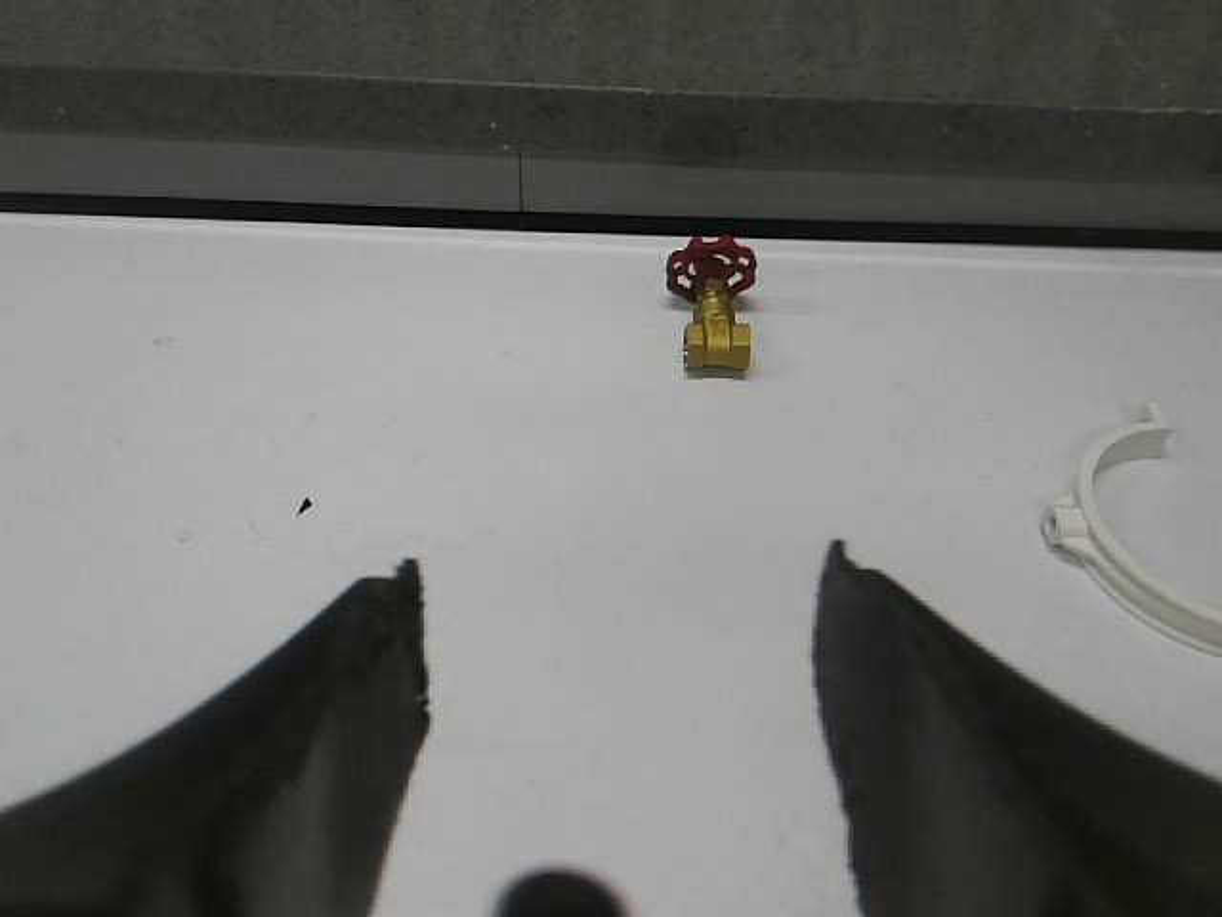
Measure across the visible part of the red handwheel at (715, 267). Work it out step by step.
Real span ~ 5.0 cm
Edges: (666, 271), (756, 265)
Span in pixels = sqrt((756 - 666)**2 + (271 - 265)**2) = 90 px
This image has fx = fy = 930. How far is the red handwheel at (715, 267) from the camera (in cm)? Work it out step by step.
Distance = focal length * real span / span in pixels = 930 * 5.0 / 90 = 51.7 cm
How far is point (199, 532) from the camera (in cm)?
41.8
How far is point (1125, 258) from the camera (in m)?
0.593
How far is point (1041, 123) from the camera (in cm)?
53.7
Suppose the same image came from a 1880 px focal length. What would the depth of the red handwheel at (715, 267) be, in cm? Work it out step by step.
Distance = focal length * real span / span in pixels = 1880 * 5.0 / 90 = 104.4 cm
